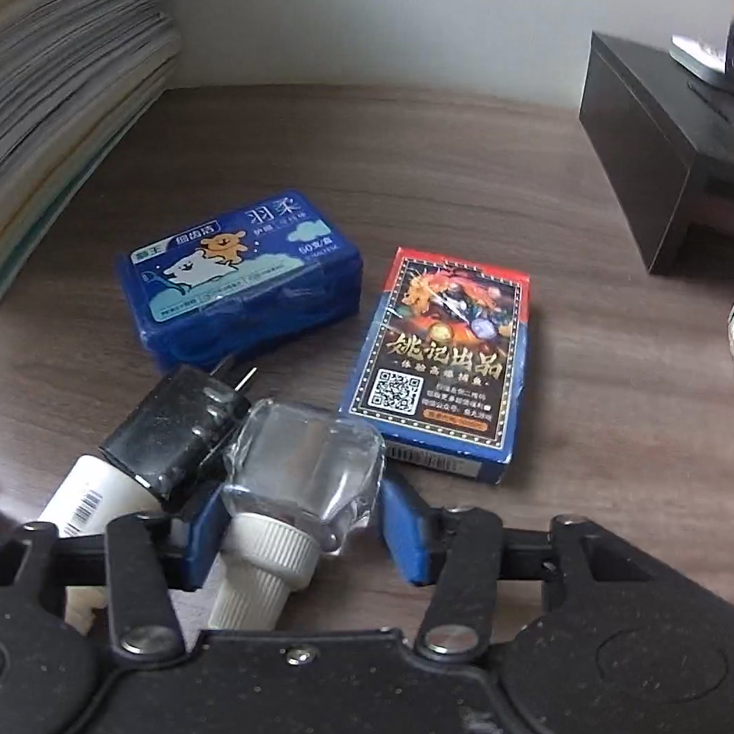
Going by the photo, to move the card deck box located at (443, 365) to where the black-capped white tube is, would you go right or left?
left
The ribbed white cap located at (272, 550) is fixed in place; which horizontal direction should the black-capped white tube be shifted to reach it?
right
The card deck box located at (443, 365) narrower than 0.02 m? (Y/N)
N
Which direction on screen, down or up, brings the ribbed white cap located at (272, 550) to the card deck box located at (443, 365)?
up
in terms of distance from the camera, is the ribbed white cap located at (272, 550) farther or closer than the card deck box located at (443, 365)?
closer
